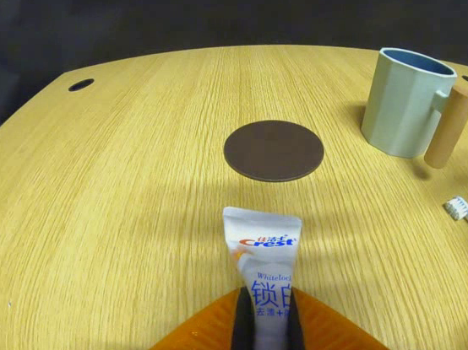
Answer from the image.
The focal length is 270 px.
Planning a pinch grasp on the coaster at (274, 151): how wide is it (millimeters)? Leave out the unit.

88

